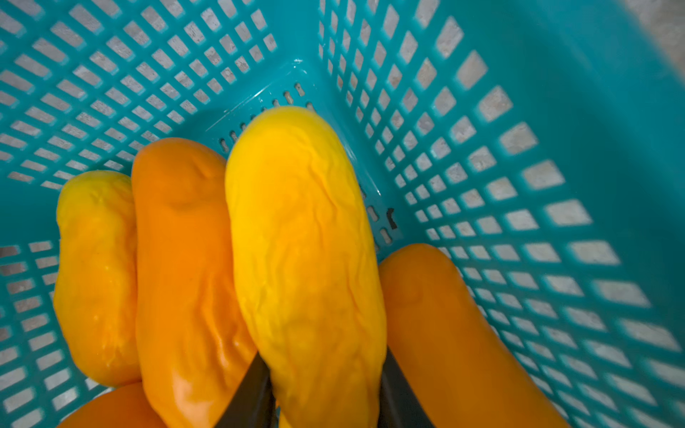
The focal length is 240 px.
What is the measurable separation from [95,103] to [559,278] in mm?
225

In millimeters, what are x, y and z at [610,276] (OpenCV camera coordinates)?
(83, 17, 70)

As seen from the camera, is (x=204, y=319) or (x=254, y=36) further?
(x=254, y=36)

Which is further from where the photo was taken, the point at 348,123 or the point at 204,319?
the point at 348,123

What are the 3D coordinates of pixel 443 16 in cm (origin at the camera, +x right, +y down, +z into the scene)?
(3.6, -5.7, 7.4)

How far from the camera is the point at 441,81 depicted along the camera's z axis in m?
0.086

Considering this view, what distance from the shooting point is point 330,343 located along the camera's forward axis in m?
0.065

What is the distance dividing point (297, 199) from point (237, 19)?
0.116 meters

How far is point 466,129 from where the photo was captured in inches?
3.43

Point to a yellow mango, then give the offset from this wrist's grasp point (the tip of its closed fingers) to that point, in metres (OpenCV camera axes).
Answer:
(304,240), offset (-0.008, -0.043, -0.024)

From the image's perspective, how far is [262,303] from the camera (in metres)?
0.069

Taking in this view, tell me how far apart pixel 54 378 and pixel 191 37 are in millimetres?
189

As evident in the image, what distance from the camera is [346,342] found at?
0.066 m

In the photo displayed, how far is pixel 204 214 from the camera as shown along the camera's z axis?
0.363 ft

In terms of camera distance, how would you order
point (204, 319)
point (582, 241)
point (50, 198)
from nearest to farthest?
point (582, 241) < point (204, 319) < point (50, 198)

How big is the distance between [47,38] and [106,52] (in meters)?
0.018

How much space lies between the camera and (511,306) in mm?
118

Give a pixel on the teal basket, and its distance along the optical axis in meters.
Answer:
(519, 148), 0.074 meters

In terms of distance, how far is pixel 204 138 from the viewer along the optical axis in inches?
6.77
